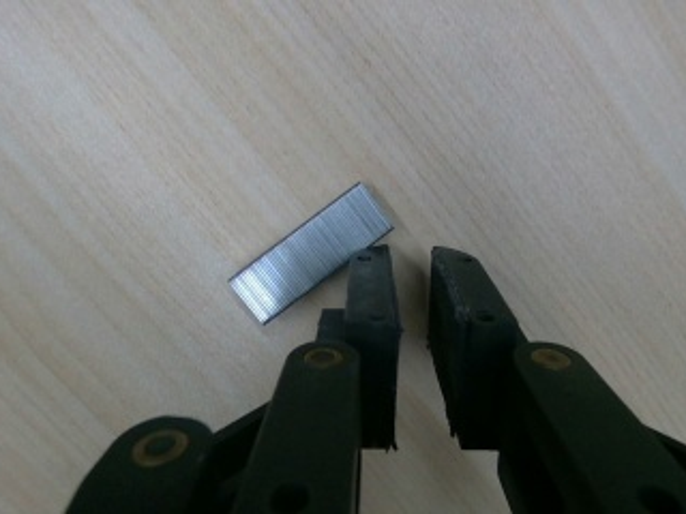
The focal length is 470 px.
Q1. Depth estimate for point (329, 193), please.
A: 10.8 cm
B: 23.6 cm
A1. A: 10.8 cm

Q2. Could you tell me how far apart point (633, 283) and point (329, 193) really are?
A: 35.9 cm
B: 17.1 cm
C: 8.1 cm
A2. C: 8.1 cm

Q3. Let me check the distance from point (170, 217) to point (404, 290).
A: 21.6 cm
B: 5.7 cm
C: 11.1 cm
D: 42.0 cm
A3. B: 5.7 cm

